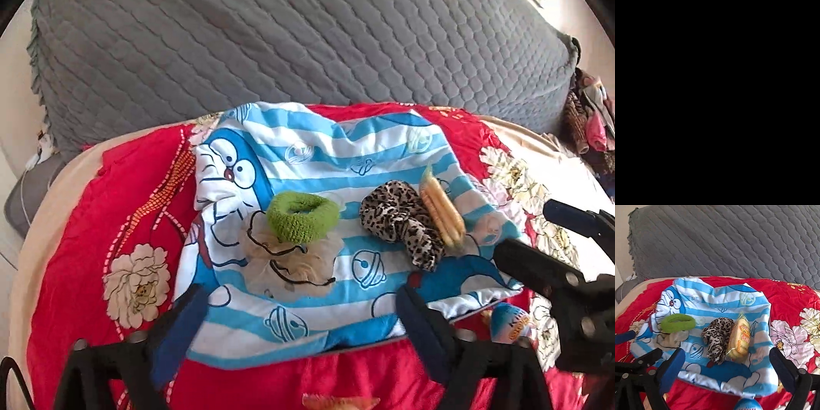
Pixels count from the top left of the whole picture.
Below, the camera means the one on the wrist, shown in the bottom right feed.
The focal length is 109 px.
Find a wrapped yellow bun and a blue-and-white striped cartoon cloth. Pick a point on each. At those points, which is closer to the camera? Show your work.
Wrapped yellow bun: at (741, 338), depth ≈ 19.7 cm
Blue-and-white striped cartoon cloth: at (714, 304), depth ≈ 27.9 cm
Comparison: 19.7 < 27.9
Closer to the camera: wrapped yellow bun
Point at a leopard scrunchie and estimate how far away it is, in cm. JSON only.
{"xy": [718, 335], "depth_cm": 21.9}
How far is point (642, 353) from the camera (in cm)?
17.7
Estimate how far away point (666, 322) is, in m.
0.208
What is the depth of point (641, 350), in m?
0.180
